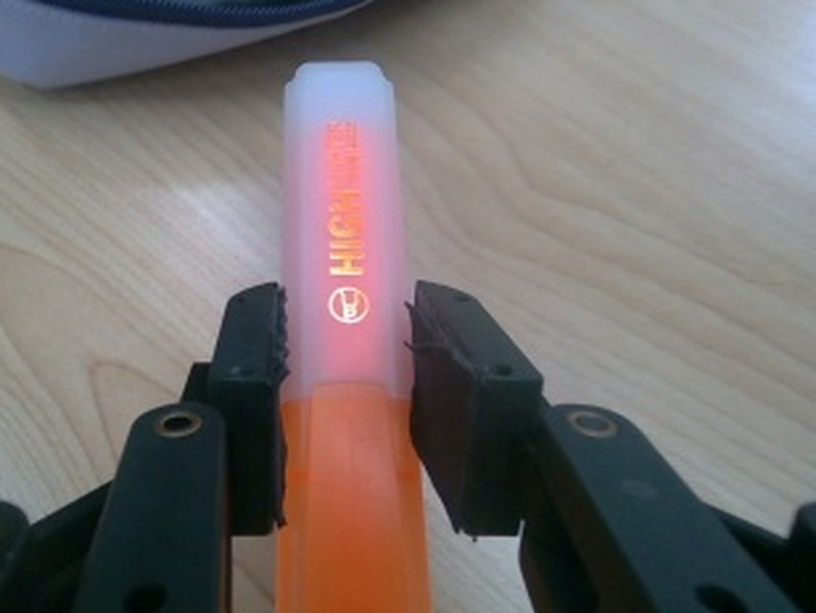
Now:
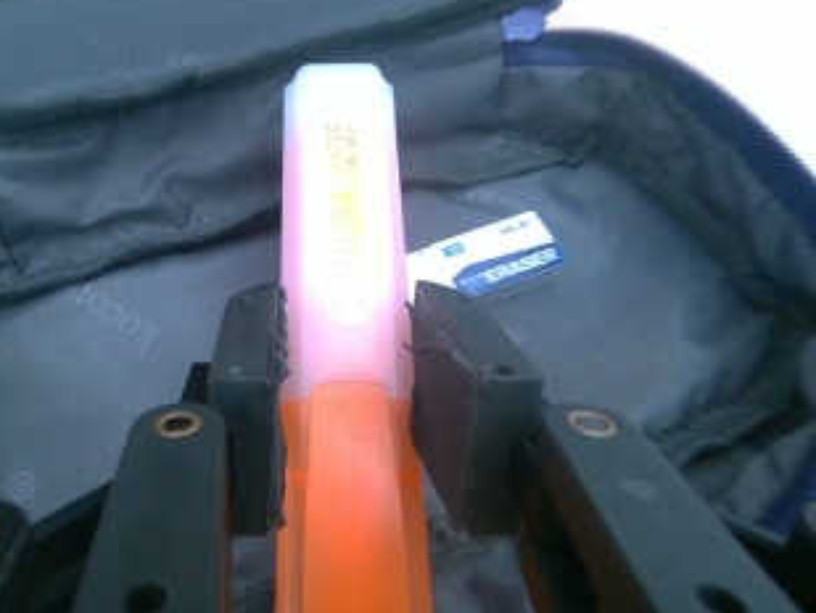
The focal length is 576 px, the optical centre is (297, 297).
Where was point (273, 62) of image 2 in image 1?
out of view
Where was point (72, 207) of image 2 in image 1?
out of view
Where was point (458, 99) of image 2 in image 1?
out of view
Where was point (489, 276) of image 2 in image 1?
out of view
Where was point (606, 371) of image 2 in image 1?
out of view
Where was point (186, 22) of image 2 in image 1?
out of view
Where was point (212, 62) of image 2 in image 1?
out of view
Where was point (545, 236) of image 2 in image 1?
out of view
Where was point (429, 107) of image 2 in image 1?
out of view
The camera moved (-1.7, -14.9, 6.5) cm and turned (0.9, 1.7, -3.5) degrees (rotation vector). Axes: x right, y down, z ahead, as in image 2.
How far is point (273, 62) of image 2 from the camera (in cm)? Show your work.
Same point in image 1: out of view, so can't triangulate
Depth ~ 15.6 cm
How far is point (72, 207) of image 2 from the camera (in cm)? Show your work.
Same point in image 1: out of view, so can't triangulate
Depth ~ 15.6 cm
